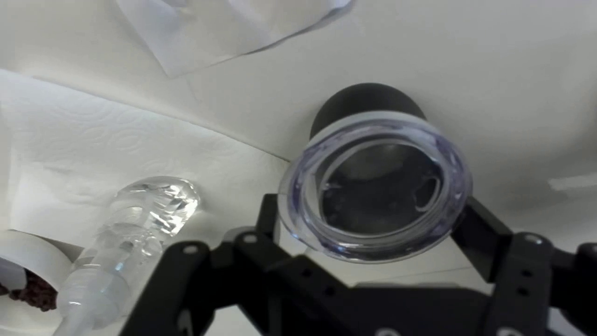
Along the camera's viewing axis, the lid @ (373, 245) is 6 in out.
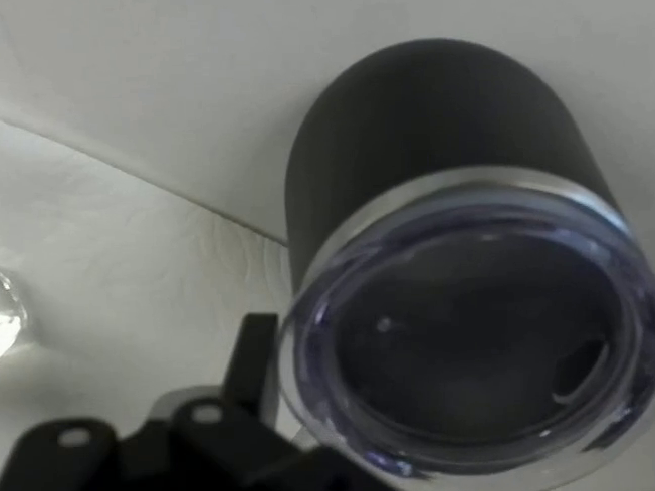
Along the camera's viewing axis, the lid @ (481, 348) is 7 in out.
